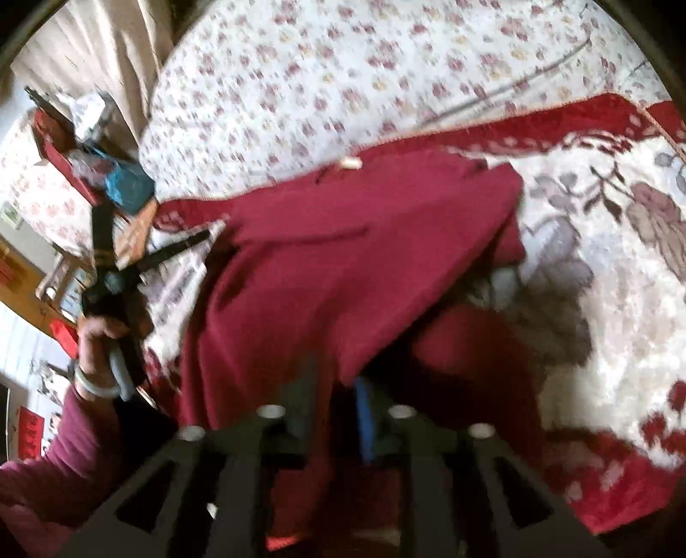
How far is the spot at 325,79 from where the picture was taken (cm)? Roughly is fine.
37 centimetres.
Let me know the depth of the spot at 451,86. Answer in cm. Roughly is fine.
29 centimetres.
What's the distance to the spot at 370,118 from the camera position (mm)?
381 millimetres.
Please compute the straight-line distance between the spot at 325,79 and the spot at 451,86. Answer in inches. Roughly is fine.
9 inches.
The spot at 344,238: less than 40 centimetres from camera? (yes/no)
Yes.
